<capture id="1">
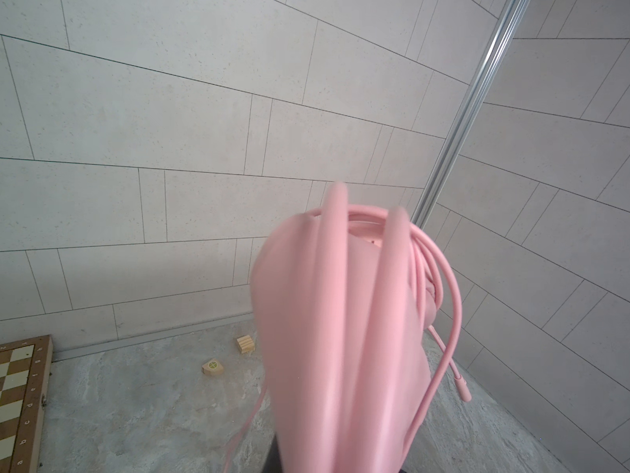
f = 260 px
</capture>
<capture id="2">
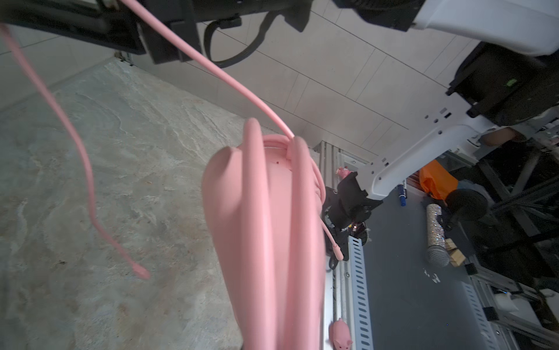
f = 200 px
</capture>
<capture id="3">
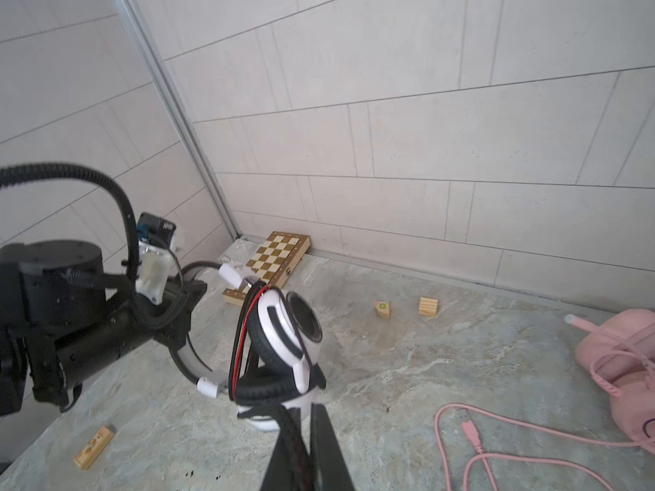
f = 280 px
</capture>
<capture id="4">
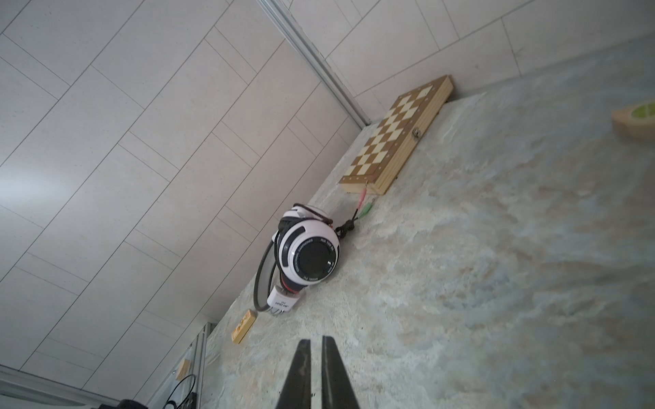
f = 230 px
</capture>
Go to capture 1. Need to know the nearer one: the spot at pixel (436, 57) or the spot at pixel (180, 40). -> the spot at pixel (180, 40)
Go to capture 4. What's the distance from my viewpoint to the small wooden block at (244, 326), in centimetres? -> 47.1 cm
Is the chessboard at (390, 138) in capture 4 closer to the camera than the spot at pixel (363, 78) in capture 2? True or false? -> true
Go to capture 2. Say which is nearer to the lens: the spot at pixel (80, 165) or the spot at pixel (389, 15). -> the spot at pixel (389, 15)
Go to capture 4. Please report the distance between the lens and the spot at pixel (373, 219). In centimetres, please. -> 37.9 cm
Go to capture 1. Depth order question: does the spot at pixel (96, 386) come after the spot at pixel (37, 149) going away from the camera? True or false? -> true
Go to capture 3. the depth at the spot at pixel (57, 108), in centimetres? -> 51.8 cm
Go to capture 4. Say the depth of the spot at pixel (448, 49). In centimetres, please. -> 39.1 cm
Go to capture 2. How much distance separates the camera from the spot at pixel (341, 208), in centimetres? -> 47.3 cm
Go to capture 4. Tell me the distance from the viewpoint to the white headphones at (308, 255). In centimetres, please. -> 33.5 cm
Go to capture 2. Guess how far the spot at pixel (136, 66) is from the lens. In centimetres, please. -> 63.6 cm
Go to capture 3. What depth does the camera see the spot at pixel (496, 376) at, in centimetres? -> 43.4 cm
